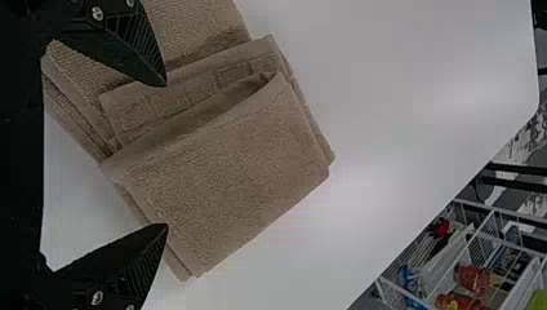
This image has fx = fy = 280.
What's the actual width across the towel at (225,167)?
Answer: 0.165 metres
